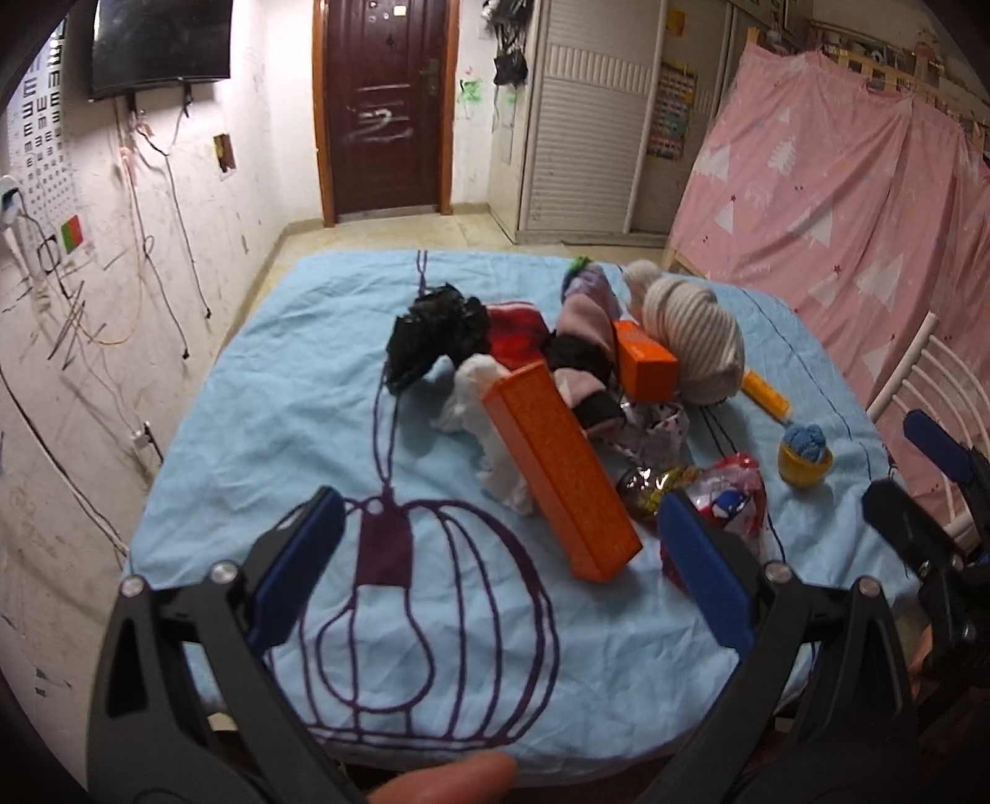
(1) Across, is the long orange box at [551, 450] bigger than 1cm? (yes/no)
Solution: yes
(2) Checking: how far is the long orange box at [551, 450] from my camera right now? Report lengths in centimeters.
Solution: about 14.2cm
